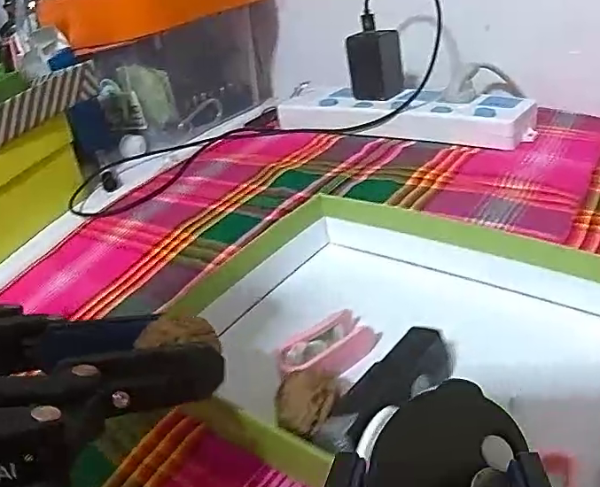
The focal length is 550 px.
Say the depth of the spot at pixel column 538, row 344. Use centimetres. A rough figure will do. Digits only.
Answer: 23
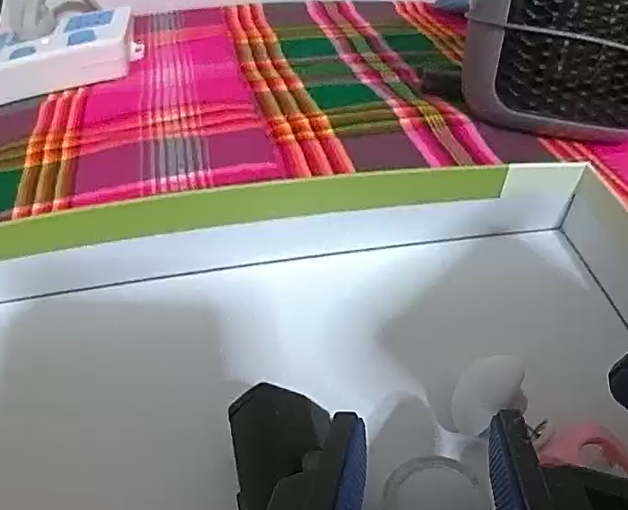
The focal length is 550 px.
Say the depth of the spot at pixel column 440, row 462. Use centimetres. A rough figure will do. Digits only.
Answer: 13
